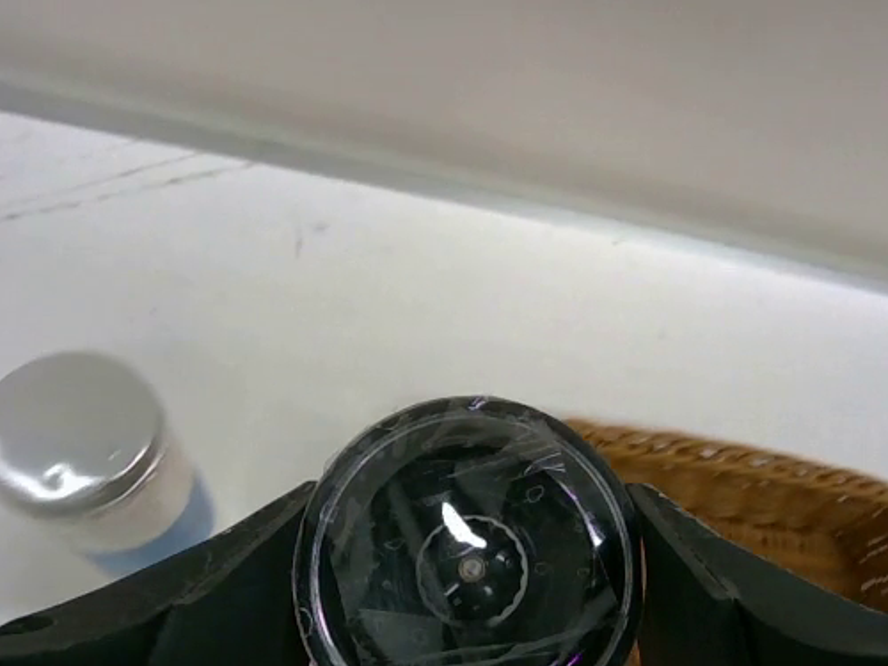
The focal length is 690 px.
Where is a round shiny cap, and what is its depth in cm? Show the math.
Pixel: (469, 576)
Edges: (295, 576), (640, 576)
Apparent size = 640 - 295 = 345 px
Actual size ≈ 6.2 cm
Depth = focal length × actual size / apparent size = 690 × 6.2 / 345 = 12.4 cm
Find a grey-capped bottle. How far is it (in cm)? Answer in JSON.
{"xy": [75, 448], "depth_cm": 23.2}
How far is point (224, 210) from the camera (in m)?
0.461
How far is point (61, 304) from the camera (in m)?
0.410
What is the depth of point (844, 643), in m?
0.063
